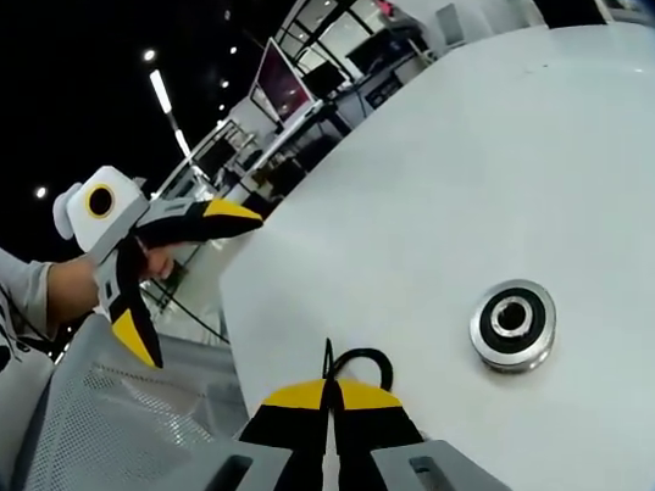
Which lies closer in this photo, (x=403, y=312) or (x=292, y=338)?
(x=403, y=312)

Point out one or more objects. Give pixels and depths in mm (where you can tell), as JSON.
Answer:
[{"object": "silver metal wheel", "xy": [514, 324], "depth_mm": 85}, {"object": "thin black rubber ring", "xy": [361, 353]}]

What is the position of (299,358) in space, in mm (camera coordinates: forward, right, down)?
(192, -23, 91)

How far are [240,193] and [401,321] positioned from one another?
12.267 ft

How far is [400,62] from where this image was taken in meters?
1.72

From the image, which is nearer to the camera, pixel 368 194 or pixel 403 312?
pixel 403 312

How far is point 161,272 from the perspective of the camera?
236 millimetres

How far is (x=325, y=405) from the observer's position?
77 mm

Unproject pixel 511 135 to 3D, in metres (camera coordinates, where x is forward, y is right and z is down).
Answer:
(0.190, 0.181, -0.110)

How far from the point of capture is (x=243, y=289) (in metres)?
0.39

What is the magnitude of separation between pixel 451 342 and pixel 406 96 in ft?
2.06

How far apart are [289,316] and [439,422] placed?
0.18 metres

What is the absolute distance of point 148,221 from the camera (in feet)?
0.61

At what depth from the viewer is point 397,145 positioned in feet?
1.19

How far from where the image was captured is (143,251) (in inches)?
8.11

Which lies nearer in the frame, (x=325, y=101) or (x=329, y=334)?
(x=329, y=334)

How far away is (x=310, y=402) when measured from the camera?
78 millimetres

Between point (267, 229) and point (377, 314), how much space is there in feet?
1.29
